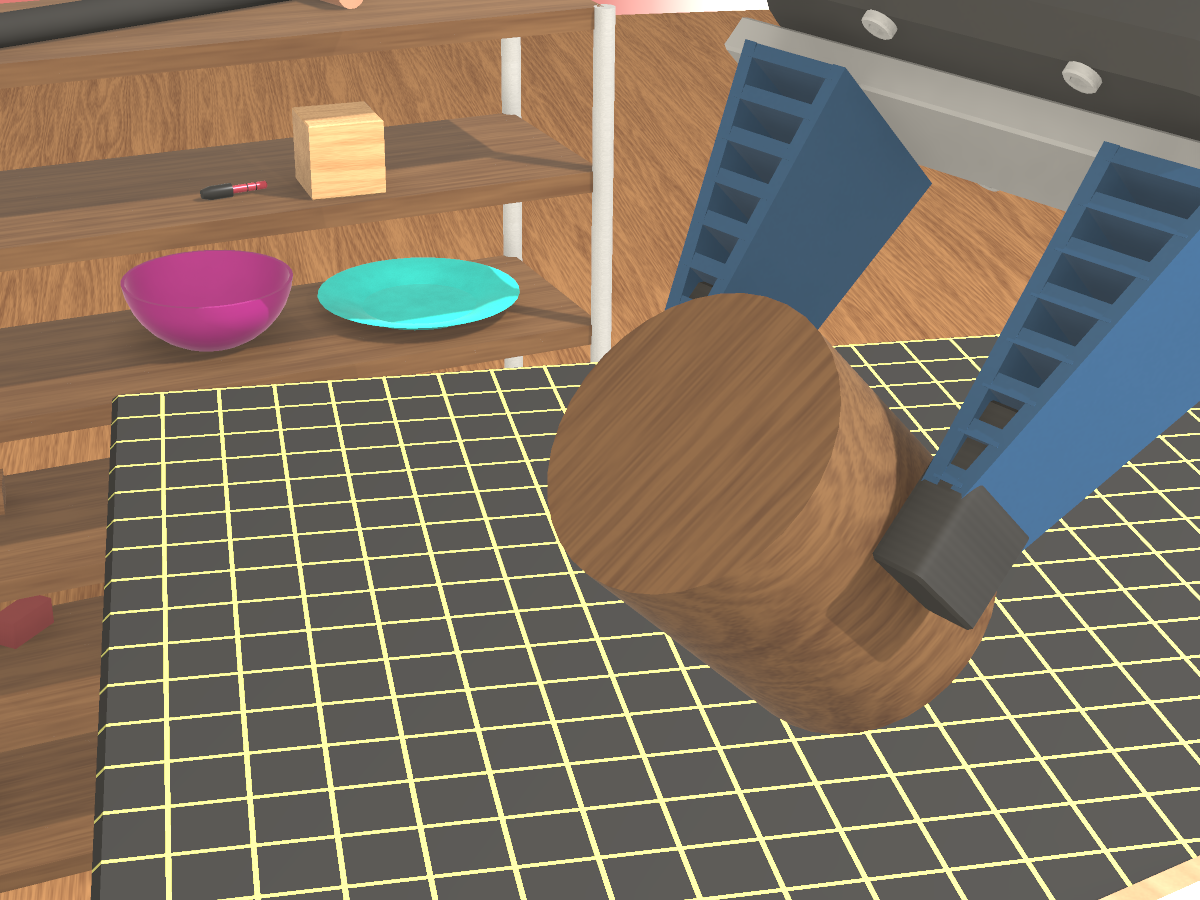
Estimate the camera's range to the spot at pixel [47, 312]. Give it in m. Answer: About 2.93 m from the camera.
Estimate the camera's range to the spot at pixel [1029, 267]. Give it in m. Answer: About 3.15 m from the camera.
Estimate the camera's range to the cylinder at pixel [754, 511]. Give it in m. Answer: About 0.24 m from the camera.
Estimate the camera's range to the spot at pixel [436, 407]. Give it in m. Answer: About 0.59 m from the camera.
